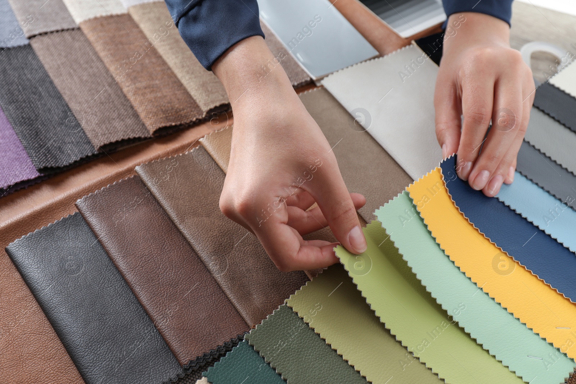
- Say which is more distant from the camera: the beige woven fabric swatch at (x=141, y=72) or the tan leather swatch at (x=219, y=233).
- the beige woven fabric swatch
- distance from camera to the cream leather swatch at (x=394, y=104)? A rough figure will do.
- ~39 cm
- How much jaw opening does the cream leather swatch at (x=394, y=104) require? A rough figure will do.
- ~8 cm
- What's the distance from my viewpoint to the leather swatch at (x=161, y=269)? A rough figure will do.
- ~31 cm
